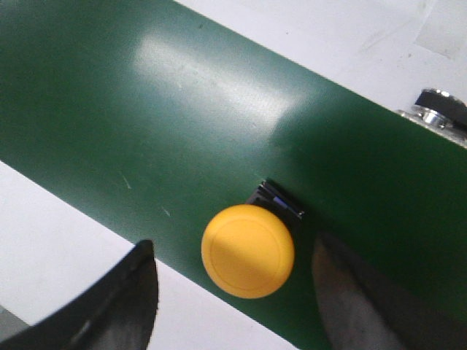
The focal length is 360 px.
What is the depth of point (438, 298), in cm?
20.1
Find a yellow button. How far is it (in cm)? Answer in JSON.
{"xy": [246, 244], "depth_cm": 15.0}
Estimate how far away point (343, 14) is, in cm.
26.4
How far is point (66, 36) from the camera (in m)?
0.236
